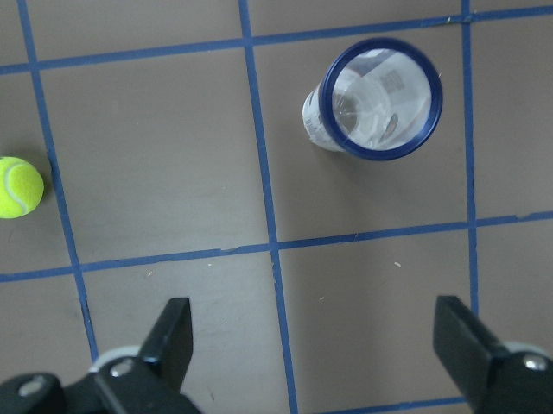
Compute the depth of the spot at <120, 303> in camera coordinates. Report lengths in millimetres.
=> 493 millimetres or so.
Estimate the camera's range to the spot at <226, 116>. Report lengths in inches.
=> It's 18.0 inches away.
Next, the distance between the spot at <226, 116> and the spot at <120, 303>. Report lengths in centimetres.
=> About 26.0 centimetres apart.
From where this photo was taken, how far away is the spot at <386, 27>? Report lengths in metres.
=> Close to 0.444 metres.
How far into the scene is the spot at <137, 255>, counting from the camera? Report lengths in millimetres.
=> Roughly 483 millimetres from the viewpoint.
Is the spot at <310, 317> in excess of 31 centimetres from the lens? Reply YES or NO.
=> YES
